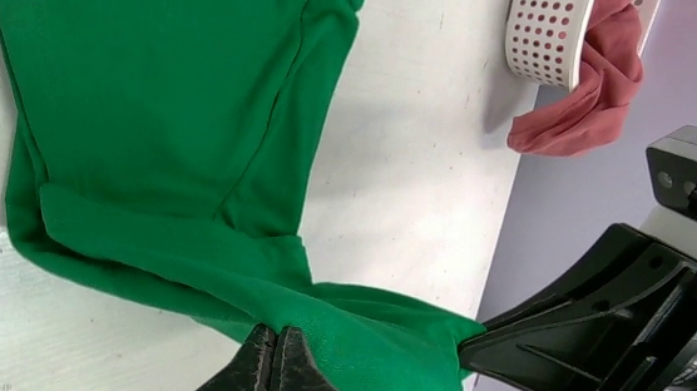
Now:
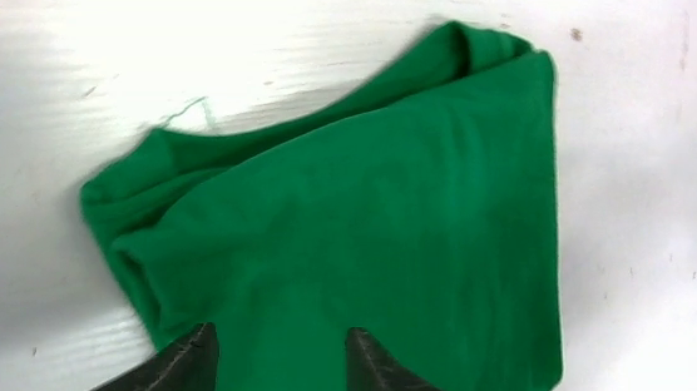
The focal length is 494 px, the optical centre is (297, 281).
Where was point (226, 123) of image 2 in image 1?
out of view
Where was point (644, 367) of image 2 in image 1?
[414, 239]
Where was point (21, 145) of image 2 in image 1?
out of view
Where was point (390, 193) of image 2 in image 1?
out of view
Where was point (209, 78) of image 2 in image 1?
out of view
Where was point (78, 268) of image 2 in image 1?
out of view
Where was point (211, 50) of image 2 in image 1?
out of view
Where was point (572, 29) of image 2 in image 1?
out of view
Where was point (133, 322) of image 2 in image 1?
out of view
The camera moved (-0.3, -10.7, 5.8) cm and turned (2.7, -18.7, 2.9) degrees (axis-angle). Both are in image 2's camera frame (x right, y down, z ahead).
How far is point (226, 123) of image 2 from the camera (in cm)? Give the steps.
In image 1: out of view, so can't triangulate
Estimated depth ≈ 17.9 cm
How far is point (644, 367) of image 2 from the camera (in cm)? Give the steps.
In image 1: (414, 239)
Lens distortion: small
Corrected for the turn = (414, 239) rotated by (-2.7, 18.7, -2.9) degrees = (603, 247)
Disparity in y = 247 − 367 = -120 px
Pixels from centre = 247 − 281 = -34 px
Depth = (focal length × move down − pixels from centre × move ahead) ÷ disparity = (494 × (-10.7) − (-34) × 5.8) ÷ (-120) = (-5285.8 − (-197.2)) ÷ (-120) = -5088.6 ÷ (-120) = 42.4 cm
